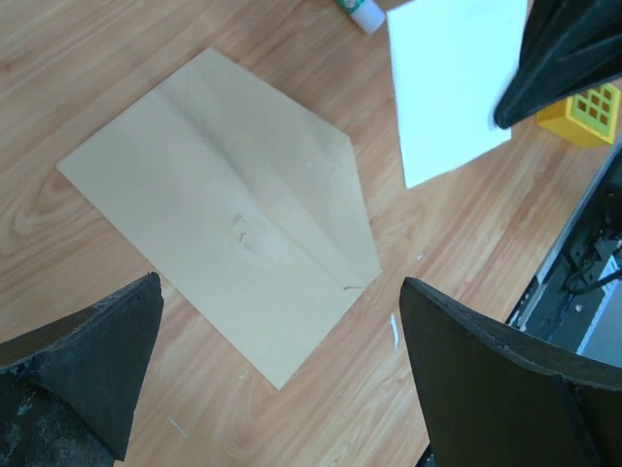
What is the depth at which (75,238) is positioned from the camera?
0.246 meters

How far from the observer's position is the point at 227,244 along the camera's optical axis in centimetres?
29.5

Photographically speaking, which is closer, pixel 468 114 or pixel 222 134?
pixel 468 114

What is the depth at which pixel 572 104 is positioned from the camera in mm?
450

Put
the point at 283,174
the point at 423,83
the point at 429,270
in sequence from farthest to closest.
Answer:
the point at 429,270, the point at 283,174, the point at 423,83

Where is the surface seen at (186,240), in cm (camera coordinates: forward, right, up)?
(28.0, -8.5, -0.5)

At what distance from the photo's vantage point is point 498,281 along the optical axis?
1.461ft

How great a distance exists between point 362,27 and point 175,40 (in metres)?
0.154

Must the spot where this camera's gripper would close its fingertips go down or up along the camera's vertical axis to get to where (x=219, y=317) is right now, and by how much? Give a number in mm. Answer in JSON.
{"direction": "down", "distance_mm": 40}

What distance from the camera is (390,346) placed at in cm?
37.3

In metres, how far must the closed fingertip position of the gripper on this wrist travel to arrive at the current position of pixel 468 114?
0.136

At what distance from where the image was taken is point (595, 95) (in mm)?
471

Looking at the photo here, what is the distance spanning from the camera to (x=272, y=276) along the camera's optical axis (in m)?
0.314

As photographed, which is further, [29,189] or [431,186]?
[431,186]

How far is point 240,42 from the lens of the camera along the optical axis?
0.299 meters

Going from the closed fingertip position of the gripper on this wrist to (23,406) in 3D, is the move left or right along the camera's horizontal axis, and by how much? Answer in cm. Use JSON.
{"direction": "left", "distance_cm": 3.7}

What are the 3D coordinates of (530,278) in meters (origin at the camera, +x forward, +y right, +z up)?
(0.473, 0.239, -0.050)

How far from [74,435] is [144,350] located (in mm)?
45

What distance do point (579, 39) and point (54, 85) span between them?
0.915 feet

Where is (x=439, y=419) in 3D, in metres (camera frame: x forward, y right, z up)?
(0.114, 0.034, -0.050)

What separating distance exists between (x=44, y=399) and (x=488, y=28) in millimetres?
208

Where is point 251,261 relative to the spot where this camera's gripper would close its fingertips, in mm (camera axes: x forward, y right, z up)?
(156, -33, -1)

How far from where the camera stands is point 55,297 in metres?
0.241

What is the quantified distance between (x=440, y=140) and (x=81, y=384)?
0.192 meters

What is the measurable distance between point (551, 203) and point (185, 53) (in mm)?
423

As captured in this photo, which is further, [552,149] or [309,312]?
[552,149]

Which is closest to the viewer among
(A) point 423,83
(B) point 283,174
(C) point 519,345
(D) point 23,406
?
(D) point 23,406
